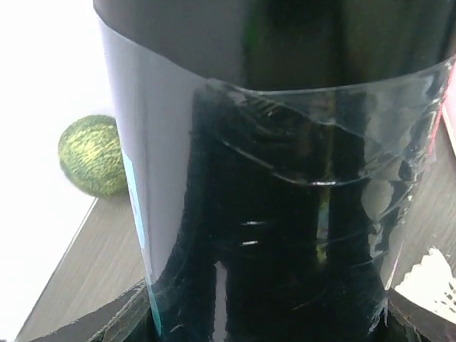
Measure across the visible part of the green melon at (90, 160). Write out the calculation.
True span ≈ 10.9 cm
Opposite edges: (83, 118), (97, 196)
Apparent span = sqrt((97 - 83)^2 + (196 - 118)^2) = 79 px
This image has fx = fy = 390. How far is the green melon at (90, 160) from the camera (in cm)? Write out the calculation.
Distance = focal length * true span / apparent span = 390 * 10.9 / 79 = 53.8 cm
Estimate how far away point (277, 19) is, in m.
0.051
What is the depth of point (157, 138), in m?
0.066
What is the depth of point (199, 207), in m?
0.070
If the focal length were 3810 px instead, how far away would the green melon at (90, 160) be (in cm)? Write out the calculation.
Distance = focal length * true span / apparent span = 3810 * 10.9 / 79 = 525.7 cm
